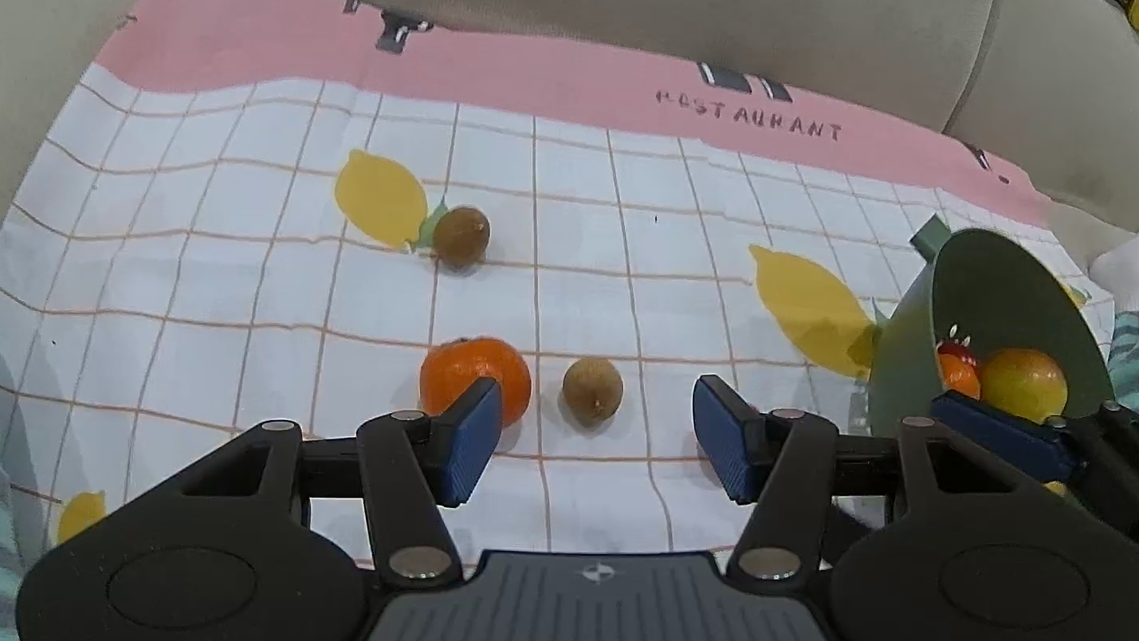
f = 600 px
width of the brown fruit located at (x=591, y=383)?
2.5 centimeters
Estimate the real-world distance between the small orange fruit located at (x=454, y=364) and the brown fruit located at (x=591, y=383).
5.9 centimeters
